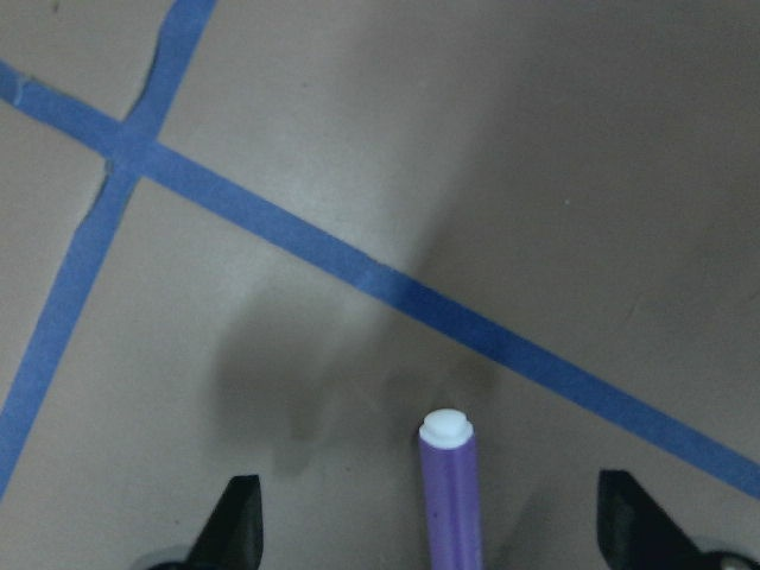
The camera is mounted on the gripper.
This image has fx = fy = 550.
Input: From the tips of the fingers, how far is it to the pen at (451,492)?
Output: The fingertips are 8 millimeters from the pen at (451,492).
